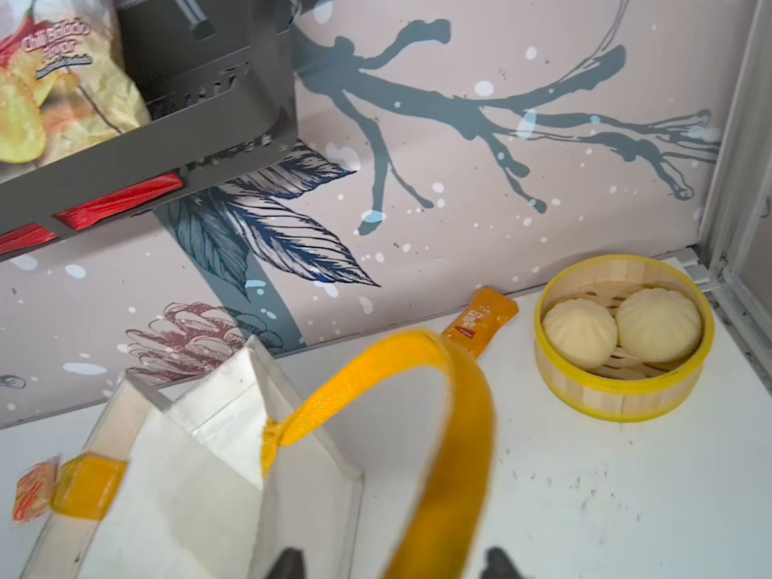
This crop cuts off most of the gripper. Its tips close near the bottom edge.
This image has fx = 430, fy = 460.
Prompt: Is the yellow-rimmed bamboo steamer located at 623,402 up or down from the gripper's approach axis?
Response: Go down.

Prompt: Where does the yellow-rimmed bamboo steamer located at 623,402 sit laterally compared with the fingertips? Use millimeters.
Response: 228 millimeters to the right, roughly.

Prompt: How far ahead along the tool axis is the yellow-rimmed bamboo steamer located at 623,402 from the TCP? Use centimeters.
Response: 28.2 centimeters ahead.

